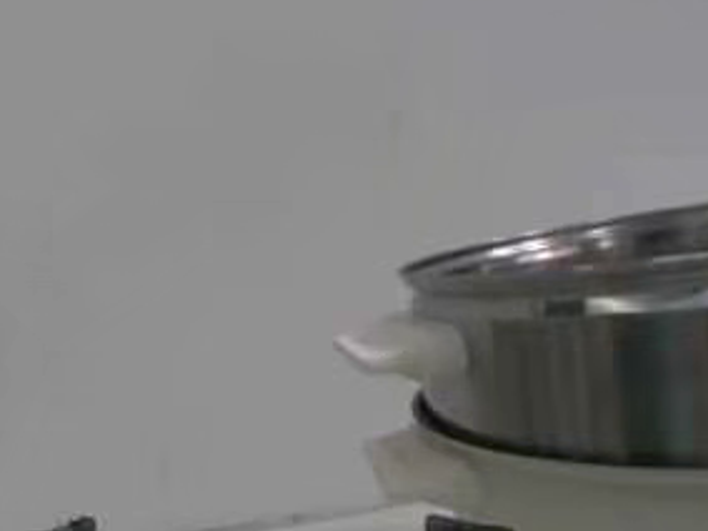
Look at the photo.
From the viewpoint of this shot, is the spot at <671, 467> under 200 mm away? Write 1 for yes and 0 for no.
0
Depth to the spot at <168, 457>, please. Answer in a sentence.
Relative to the camera, the spot at <168, 457> sits at a depth of 683 mm.
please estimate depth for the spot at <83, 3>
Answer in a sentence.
The spot at <83, 3> appears at a camera distance of 649 mm.
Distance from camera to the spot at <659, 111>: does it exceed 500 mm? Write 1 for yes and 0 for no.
1
